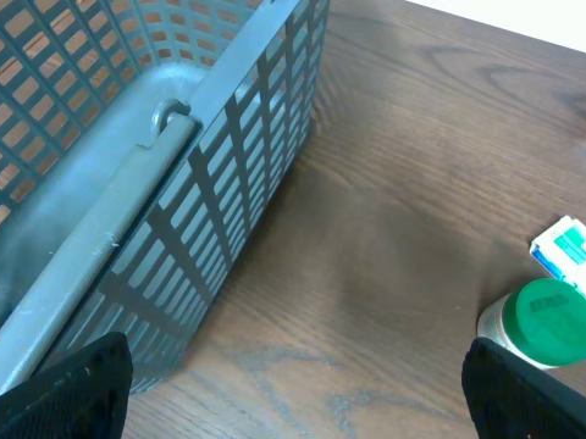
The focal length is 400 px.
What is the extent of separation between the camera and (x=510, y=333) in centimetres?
31.0

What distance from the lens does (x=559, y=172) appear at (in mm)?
455

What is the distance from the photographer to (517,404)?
73 mm

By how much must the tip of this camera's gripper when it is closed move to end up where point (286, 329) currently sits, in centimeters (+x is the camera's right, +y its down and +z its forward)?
(-0.7, 7.4, 29.2)

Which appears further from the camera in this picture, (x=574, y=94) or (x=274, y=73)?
(x=574, y=94)

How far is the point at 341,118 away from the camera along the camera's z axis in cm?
49.9

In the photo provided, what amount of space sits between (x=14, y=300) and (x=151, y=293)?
0.857 feet

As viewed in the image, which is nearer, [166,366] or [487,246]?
[166,366]

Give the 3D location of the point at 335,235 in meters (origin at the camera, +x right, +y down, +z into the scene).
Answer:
(0.046, 0.018, 0.429)

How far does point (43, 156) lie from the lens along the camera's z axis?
0.421m

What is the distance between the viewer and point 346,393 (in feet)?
1.185

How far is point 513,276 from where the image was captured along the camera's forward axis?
0.403 m

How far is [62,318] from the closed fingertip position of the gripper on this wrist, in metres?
0.080

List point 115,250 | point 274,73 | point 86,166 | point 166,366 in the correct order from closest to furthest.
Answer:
1. point 115,250
2. point 274,73
3. point 166,366
4. point 86,166

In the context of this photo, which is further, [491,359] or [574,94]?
[574,94]

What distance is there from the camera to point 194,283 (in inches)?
11.13

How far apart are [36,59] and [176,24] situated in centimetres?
15.3

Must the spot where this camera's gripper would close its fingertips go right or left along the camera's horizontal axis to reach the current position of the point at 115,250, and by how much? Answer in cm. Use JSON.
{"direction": "left", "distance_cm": 6.2}

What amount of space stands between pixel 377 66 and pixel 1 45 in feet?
1.372

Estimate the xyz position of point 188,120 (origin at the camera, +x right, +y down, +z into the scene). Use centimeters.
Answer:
(-4.1, -3.9, 15.5)

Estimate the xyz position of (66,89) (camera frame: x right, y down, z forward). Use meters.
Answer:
(-0.234, -0.134, 0.410)

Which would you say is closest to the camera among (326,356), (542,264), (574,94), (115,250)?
(115,250)

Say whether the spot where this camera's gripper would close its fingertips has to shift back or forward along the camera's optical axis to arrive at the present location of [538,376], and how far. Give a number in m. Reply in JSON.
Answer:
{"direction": "back", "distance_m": 0.023}

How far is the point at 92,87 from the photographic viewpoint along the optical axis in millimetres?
441

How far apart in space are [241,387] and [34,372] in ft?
0.883

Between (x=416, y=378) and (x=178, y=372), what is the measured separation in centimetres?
22.3

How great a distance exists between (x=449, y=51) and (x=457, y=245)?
0.292 metres
